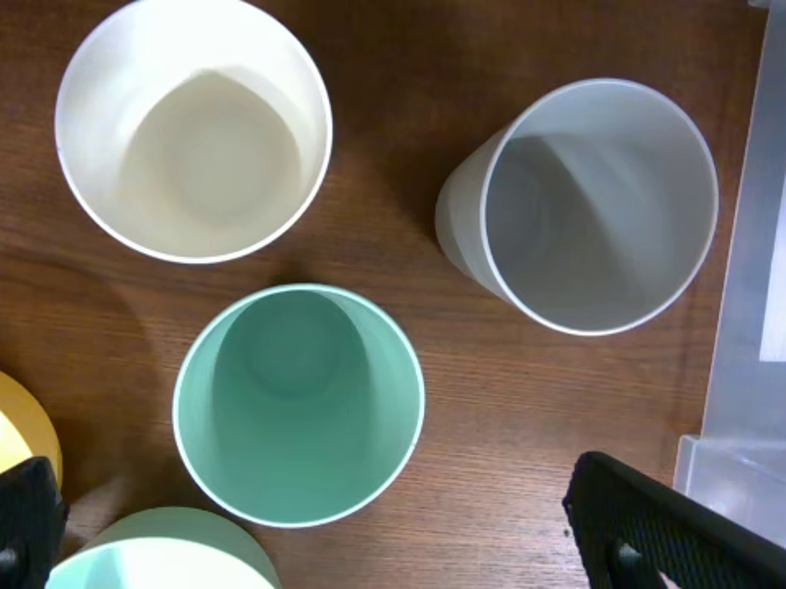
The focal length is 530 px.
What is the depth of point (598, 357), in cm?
25.6
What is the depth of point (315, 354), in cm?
24.4
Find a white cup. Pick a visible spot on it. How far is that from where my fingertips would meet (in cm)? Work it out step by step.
Where the fingertips would meet: at (315, 484), depth: about 9.5 cm
White cup: at (578, 203), depth: about 22.5 cm
Ahead = object depth - fingertip depth = 22.5 - 9.5 = 13.0 cm
Right of the fingertips: about 11.1 cm
Down from the fingertips: about -7.3 cm
Straight-line distance = sqrt(ahead^2 + right^2 + down^2) = sqrt(13.0^2 + 11.1^2 + (-7.3)^2) = 18.6 cm
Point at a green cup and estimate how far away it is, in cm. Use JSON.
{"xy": [298, 391], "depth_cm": 24.5}
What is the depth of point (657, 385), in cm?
26.0
